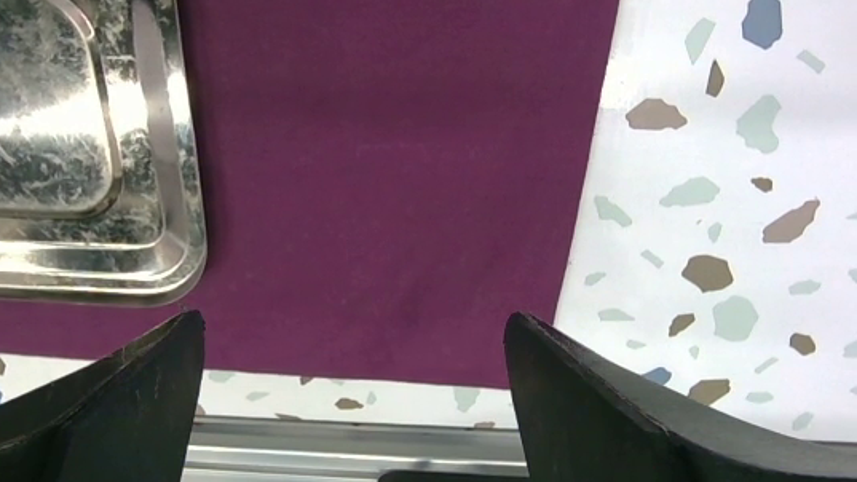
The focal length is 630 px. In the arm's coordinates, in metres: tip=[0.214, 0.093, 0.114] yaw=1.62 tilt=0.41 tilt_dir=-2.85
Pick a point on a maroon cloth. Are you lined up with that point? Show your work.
Maroon cloth: at (398, 19)
Going straight down, the gripper lands at: (383, 174)
Offset right in the picture ≈ 0.005 m
Offset up in the picture ≈ 0.057 m
Picture right, in the arm's axes = (cos(yaw), sin(yaw)) = (cos(1.62), sin(1.62)) = (-0.049, 0.999)
Picture up, in the arm's axes = (-sin(yaw), cos(yaw)) = (-0.999, -0.049)
Move = offset right · picture right + offset up · picture up = 0.005 · (-0.049, 0.999) + 0.057 · (-0.999, -0.049) = (-0.057, 0.002) m
Goal = tip + move = (0.214, 0.093) + (-0.057, 0.002) = (0.157, 0.095) m
Distance to move = √((-0.057)² + 0.002²) = 0.057 m
Lined up (within 0.02 m)? 0.057 ≥ 0.02, so no
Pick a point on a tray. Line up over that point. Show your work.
Tray: at (85, 211)
Going straight down, the gripper lands at: (383, 174)
Offset right in the picture ≈ -0.124 m
Offset up in the picture ≈ -0.021 m
Picture right, in the arm's axes = (cos(yaw), sin(yaw)) = (cos(1.62), sin(1.62)) = (-0.049, 0.999)
Picture up, in the arm's axes = (-sin(yaw), cos(yaw)) = (-0.999, -0.049)
Move = offset right · picture right + offset up · picture up = -0.124 · (-0.049, 0.999) + (-0.021) · (-0.999, -0.049) = (0.027, -0.123) m
Goal = tip + move = (0.214, 0.093) + (0.027, -0.123) = (0.241, -0.030) m
Distance to move = √(0.027² + (-0.123)²) = 0.126 m
Lined up before moving (within 0.02 m)? 0.126 ≥ 0.02, so no
